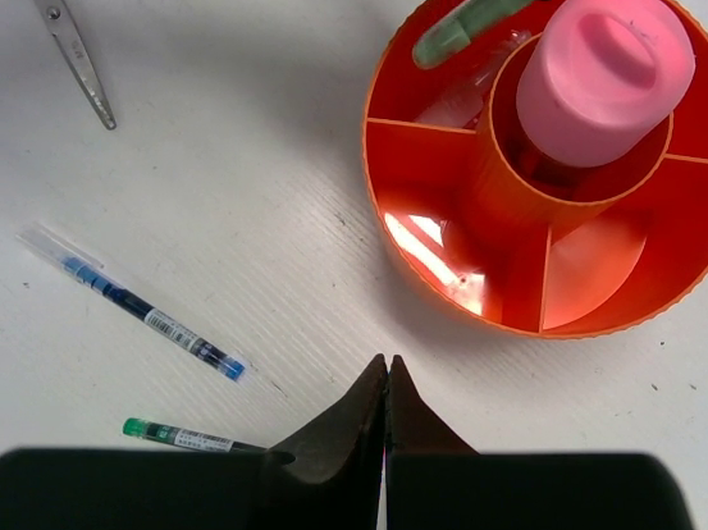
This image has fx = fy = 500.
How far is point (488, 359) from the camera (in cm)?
27.7
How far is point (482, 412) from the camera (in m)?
0.28
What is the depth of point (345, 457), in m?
0.08
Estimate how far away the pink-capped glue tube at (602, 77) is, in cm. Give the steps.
True size ~ 3.9 cm
Edges: (548, 23), (653, 128)
Size in pixels = sqrt((653 - 548)**2 + (128 - 23)**2) = 148 px
Depth = focal length * true size / size in pixels = 500 * 3.9 / 148 = 13.2 cm
